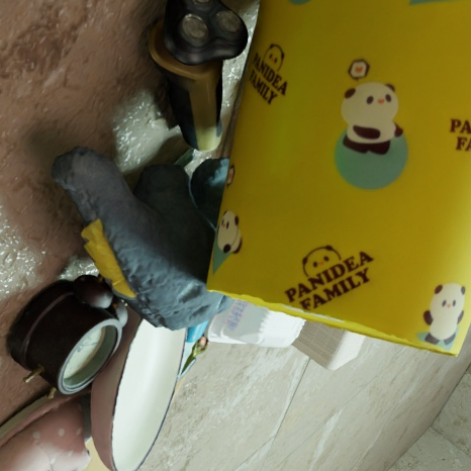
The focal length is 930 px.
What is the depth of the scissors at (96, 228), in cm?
75.8
